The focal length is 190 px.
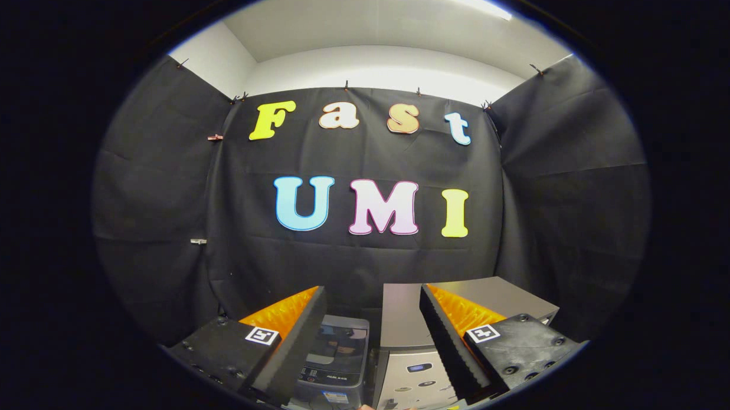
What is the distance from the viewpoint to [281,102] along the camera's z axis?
3.359ft

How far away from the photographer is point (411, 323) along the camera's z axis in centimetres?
28.6

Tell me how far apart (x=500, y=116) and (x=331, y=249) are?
1378 millimetres

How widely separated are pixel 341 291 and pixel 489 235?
88.7cm

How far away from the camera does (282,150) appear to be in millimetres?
971

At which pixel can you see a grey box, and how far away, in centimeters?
(404,333), 25.1 centimeters

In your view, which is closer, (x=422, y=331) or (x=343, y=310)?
(x=422, y=331)

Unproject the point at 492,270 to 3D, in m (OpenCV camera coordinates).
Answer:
(0.746, 0.435, 0.895)

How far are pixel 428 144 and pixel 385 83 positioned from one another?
62.4 cm

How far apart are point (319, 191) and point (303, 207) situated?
0.397 feet

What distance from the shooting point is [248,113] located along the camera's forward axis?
3.275 ft

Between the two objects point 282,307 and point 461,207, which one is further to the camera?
point 461,207

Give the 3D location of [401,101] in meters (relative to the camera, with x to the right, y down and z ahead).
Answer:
(0.226, -0.779, 1.069)

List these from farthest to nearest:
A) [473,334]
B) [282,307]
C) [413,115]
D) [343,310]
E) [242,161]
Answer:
1. [413,115]
2. [242,161]
3. [343,310]
4. [282,307]
5. [473,334]

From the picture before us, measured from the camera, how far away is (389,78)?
1.10 m

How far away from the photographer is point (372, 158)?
3.276ft

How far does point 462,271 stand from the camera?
920 millimetres

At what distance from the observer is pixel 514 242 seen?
2.658 ft
